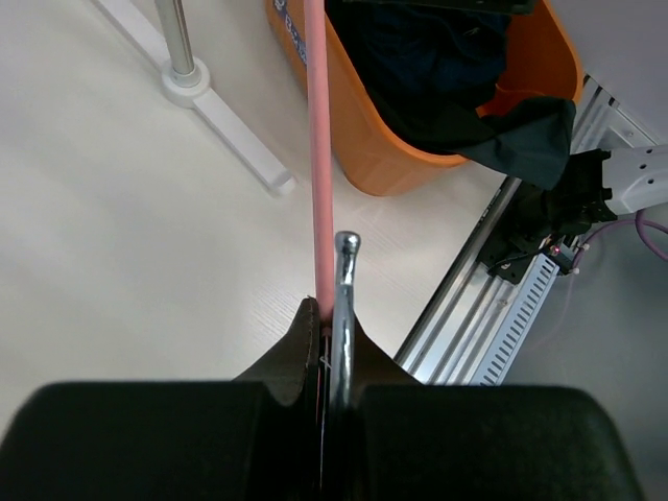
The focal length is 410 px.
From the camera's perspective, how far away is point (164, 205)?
472mm

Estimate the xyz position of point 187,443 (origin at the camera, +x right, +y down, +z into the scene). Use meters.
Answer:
(-0.011, 0.014, 0.031)

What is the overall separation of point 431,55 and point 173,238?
0.36 meters

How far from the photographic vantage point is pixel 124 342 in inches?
17.07

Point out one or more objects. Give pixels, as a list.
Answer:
- metal hook [344,283]

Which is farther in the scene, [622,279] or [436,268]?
[622,279]

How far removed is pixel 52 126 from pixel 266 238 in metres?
0.27

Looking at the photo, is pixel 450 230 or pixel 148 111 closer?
pixel 148 111

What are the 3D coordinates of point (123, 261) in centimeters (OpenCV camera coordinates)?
(-23.6, 0.8, 44.9)

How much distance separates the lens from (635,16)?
23.33 inches

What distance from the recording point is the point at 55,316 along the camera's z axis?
422 millimetres

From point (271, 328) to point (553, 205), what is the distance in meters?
0.37

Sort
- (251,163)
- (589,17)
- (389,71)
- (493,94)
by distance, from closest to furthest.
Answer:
1. (389,71)
2. (251,163)
3. (493,94)
4. (589,17)

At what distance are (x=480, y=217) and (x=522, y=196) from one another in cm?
6.5

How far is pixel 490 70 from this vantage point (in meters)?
0.48

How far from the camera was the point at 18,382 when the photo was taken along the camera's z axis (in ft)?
1.32

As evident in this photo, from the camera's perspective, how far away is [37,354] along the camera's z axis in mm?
411

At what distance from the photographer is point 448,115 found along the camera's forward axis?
38.2cm
